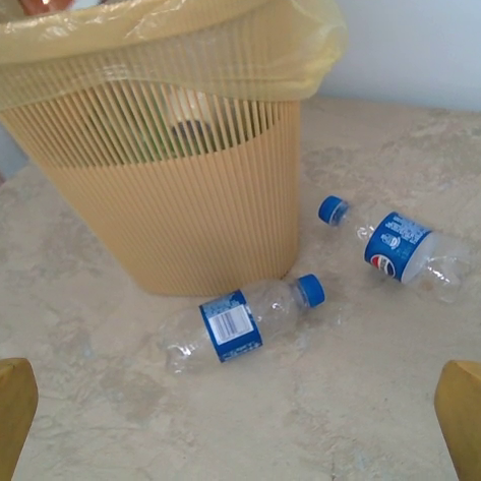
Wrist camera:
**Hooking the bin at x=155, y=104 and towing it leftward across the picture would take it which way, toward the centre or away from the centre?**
Away from the centre.

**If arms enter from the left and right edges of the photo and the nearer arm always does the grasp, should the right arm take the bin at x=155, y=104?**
No.

